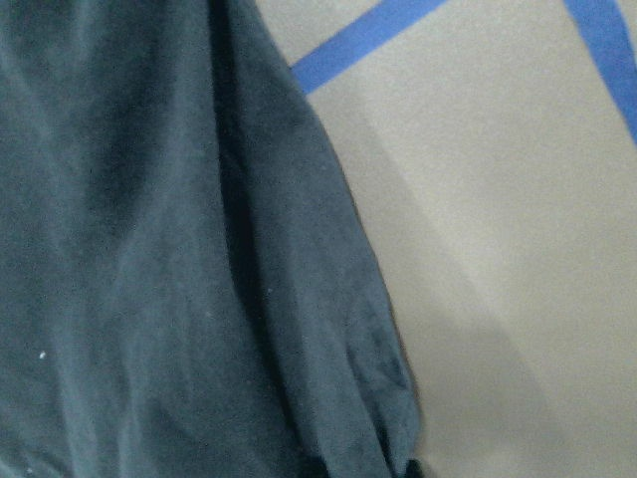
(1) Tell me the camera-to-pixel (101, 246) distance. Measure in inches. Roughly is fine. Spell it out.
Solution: six inches
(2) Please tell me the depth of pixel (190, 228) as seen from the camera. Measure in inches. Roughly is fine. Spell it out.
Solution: six inches
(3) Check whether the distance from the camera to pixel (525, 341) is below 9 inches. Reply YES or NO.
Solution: YES
